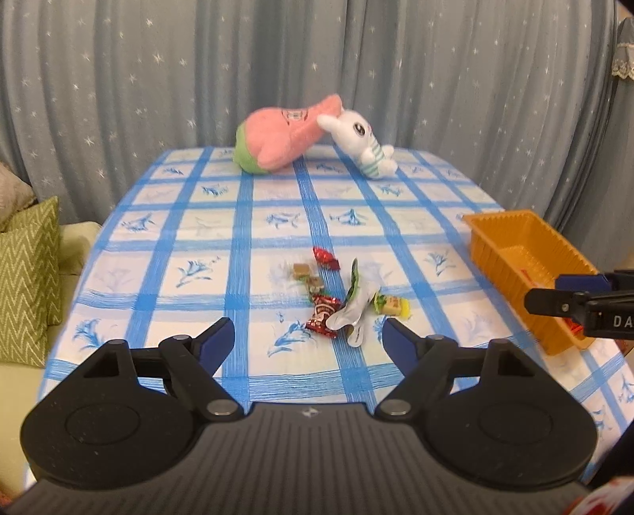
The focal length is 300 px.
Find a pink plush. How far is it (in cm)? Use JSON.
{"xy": [278, 134], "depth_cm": 53.2}
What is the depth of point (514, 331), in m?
0.309
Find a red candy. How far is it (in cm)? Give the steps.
Position in the image: (324, 258)
Edge pixels: (313, 252), (340, 267)
Apparent size = √((340 - 313)² + (267 - 252)²) = 31 px
Physical size ≈ 4.0 cm
Depth = focal length · physical size / apparent size = 300 · 4.0 / 31 = 38.7 cm
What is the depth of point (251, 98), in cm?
73.9
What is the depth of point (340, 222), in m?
0.470
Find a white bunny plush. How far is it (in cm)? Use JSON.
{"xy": [351, 131], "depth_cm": 53.2}
